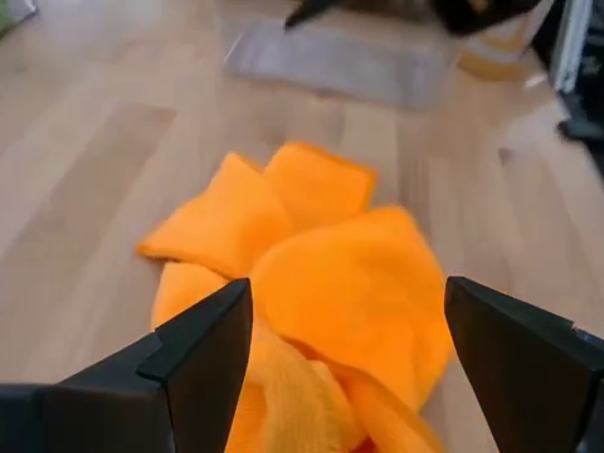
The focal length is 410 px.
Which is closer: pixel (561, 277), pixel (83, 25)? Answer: Pixel (561, 277), it seems.
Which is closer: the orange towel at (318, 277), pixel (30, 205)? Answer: The orange towel at (318, 277), it seems.
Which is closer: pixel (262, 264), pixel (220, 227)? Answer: Pixel (262, 264), it seems.
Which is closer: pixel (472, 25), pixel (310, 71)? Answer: Pixel (472, 25), it seems.
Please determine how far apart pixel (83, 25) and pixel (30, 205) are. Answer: About 25.6 cm.
